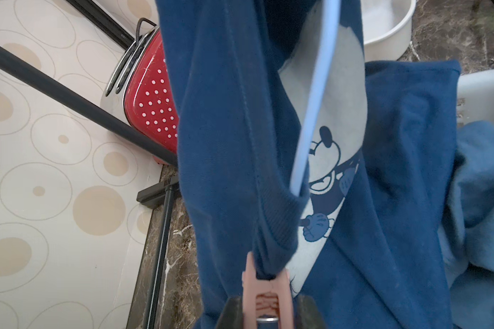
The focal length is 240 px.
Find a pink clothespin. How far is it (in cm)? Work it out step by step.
Location: (266, 296)
Edges: (243, 318), (293, 318)
Size in the image = 293 − 243 = 50 px
Actual size ≈ 1.7 cm
Depth = focal length × actual size ÷ size in the image = 240 × 1.7 ÷ 50 = 8.2 cm
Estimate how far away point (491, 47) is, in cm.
31.0
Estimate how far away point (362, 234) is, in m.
0.195
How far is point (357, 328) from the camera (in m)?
0.186
